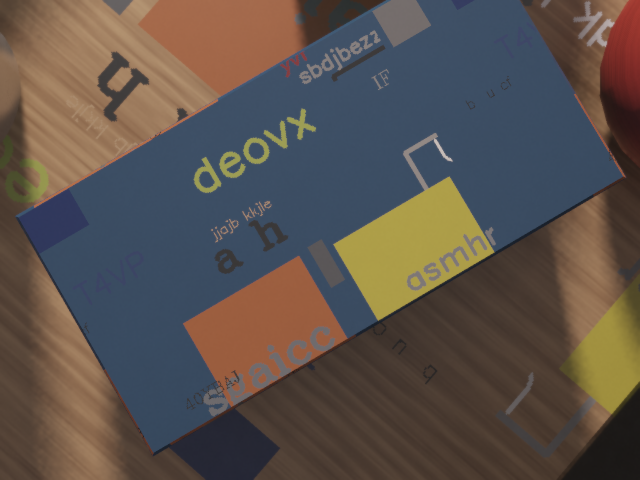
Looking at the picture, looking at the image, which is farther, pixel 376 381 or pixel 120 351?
pixel 376 381

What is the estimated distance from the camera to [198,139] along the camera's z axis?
20.0 cm

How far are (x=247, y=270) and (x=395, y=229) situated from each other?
0.04 m

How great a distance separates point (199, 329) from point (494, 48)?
9.9 centimetres

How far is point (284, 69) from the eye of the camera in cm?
20.1

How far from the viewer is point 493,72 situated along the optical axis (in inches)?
7.90

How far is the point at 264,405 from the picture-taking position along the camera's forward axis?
273mm

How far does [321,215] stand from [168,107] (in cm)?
10.0

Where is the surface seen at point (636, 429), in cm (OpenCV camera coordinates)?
(16.7, 10.0, 43.6)

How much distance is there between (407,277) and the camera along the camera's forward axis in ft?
0.65

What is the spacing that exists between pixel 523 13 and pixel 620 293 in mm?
114

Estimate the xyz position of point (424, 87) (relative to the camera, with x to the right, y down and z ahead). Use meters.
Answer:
(0.025, -0.037, 0.201)

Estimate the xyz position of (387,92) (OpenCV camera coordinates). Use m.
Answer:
(0.016, -0.036, 0.201)

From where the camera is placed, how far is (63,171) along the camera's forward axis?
0.28 meters

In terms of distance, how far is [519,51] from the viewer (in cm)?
20.1

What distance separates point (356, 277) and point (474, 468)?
4.21 inches

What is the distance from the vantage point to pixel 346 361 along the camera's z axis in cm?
27.3

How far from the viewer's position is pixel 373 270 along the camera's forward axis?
199 millimetres

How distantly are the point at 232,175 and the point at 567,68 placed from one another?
136mm

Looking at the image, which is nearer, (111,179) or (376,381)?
(111,179)
